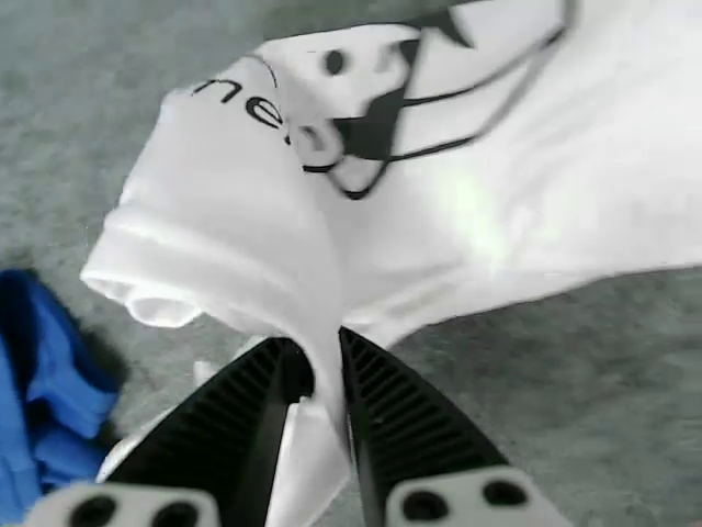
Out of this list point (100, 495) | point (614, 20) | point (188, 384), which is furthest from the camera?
point (188, 384)

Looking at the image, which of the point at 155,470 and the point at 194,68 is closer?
the point at 155,470

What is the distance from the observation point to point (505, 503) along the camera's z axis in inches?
2.97

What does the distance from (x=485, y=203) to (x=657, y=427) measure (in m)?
0.151

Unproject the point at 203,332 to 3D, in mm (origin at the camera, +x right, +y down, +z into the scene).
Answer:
(-61, 34, 228)

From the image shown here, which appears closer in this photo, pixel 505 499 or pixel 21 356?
pixel 505 499

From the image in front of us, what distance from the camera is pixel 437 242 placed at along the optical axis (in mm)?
201

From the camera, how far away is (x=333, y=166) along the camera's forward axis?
0.195 meters

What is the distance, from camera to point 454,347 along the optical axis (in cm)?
23.1

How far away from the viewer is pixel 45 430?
22.2cm

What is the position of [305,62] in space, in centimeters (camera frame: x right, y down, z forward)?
(-1.2, -7.3, 18.8)

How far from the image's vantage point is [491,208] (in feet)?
0.649

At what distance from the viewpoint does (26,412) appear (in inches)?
8.63

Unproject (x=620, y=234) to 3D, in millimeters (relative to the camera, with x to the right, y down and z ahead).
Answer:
(113, -9, 201)

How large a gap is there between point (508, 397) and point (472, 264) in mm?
79

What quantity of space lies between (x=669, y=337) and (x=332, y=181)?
17.2 centimetres

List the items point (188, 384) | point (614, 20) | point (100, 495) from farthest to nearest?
point (188, 384)
point (614, 20)
point (100, 495)

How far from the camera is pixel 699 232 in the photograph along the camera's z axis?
0.663 ft

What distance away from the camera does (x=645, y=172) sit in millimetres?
194

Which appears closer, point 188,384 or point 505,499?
point 505,499

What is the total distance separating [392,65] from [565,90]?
6.7 cm

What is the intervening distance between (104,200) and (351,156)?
0.345 ft

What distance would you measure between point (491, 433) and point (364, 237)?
4.84 inches
